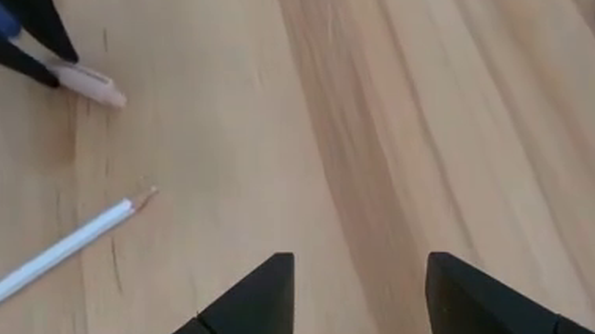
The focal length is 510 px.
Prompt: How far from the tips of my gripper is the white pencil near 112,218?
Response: Measured at the fingertips, my distance to the white pencil near 112,218 is 152 mm.

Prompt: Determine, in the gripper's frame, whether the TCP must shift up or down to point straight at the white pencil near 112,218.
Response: For pointing at the white pencil near 112,218, the required vertical shift in the gripper's own frame is down.

